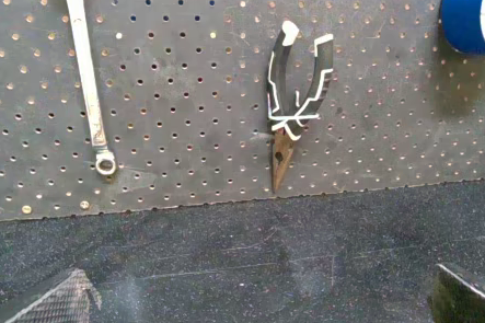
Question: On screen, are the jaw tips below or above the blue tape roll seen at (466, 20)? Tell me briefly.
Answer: The jaw tips appear below the blue tape roll seen at (466, 20) in the image.

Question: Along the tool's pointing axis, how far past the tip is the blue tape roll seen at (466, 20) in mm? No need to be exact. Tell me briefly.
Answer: Around 272 mm forward.

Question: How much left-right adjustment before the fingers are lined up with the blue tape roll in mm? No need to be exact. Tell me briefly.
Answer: 172 mm right or so.

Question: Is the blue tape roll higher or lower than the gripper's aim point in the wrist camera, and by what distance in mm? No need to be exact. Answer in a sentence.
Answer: The blue tape roll is 44 mm up.

